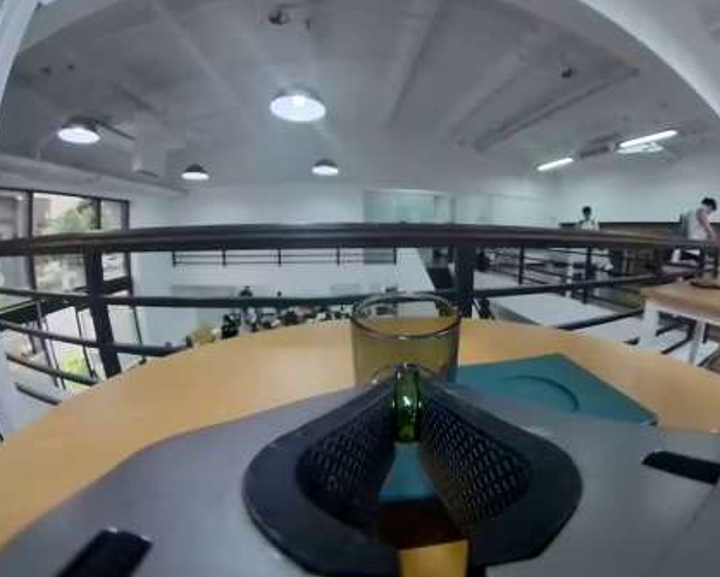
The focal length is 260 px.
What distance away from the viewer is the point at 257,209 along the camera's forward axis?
5.784 metres

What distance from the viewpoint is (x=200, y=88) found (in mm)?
3204

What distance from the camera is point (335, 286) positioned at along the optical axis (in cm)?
600.4

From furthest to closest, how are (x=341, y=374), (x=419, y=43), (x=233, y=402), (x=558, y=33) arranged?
(x=419, y=43) > (x=558, y=33) > (x=341, y=374) > (x=233, y=402)

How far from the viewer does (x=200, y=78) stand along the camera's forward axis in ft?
9.693

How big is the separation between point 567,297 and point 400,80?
421.5cm

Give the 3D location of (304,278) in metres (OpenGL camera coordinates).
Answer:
(-1.285, 0.226, -6.000)

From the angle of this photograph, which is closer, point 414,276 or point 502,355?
point 502,355

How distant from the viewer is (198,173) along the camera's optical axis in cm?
460.7

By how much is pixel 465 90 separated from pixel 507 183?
332.0cm

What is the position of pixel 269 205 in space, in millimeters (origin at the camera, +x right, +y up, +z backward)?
(-2138, 1876, -5810)

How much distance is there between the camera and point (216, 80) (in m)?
3.032

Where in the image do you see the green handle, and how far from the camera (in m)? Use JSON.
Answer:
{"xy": [405, 403], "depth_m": 0.106}

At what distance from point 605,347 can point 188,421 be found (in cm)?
69.1

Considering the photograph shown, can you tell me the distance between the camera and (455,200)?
6225mm

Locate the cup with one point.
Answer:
[405,333]

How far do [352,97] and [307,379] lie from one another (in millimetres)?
4855

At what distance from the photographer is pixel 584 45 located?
1.591 m

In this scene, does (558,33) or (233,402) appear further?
(558,33)

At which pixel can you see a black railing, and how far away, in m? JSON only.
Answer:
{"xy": [186, 241], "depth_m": 0.723}
